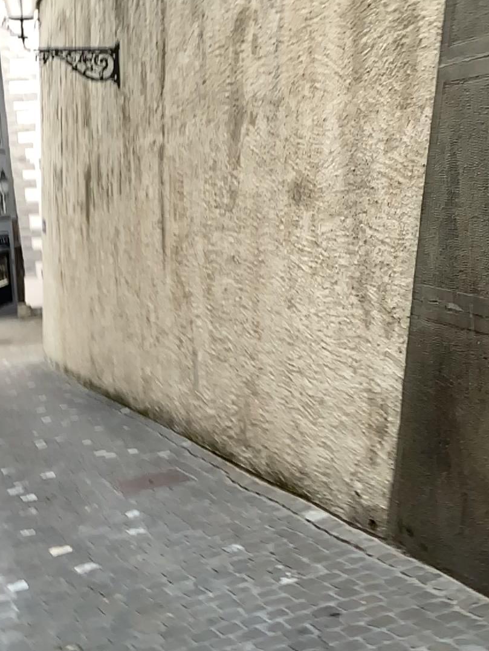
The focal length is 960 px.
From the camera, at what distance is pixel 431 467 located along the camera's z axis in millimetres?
3990

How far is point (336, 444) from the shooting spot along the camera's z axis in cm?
486

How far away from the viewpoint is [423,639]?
10.9 ft

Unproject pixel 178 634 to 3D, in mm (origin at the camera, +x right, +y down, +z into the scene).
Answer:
(-245, 1138, 3666)

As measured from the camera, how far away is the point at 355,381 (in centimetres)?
457

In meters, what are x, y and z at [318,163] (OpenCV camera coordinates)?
(0.37, -0.81, 4.79)

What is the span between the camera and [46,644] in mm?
3724

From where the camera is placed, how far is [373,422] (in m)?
4.41

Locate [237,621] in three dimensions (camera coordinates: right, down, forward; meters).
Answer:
(-0.03, 1.10, 3.72)

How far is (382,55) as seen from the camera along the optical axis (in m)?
4.05

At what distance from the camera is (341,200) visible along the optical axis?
15.0 ft

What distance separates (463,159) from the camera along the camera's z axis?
11.2ft
